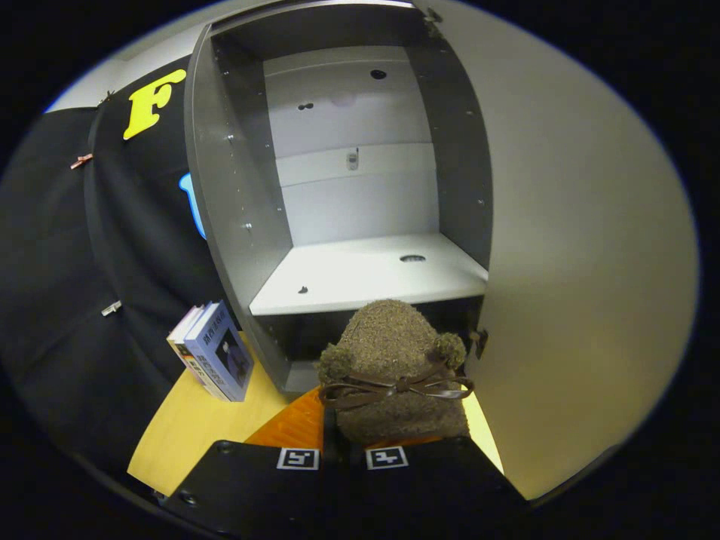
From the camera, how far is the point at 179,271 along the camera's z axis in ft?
1.81

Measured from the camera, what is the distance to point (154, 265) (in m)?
0.52

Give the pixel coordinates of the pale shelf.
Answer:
(369, 277)

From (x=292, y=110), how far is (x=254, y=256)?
1.199 ft

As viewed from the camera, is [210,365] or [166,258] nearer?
[210,365]

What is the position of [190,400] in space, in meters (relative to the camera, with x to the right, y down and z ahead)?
(-0.392, 0.347, 0.397)

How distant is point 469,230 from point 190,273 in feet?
2.22

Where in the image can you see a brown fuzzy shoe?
(394, 368)

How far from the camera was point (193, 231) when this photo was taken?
0.55 metres

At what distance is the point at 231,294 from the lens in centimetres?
26.8

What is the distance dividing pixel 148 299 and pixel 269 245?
19.65 inches

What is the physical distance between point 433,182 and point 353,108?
0.24m

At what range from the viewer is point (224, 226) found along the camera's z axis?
0.850 ft

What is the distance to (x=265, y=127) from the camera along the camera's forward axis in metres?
0.39

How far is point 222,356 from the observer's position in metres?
0.36

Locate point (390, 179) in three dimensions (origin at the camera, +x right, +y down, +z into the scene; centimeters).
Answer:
(6.6, -21.3, 47.8)

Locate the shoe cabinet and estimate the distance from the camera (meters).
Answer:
(232, 194), 0.279 meters

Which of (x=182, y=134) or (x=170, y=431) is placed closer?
(x=170, y=431)

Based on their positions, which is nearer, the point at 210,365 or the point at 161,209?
the point at 210,365

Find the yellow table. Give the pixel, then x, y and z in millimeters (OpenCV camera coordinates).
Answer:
[194,428], at (-345, 385, 326)

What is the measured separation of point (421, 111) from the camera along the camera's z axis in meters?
0.40
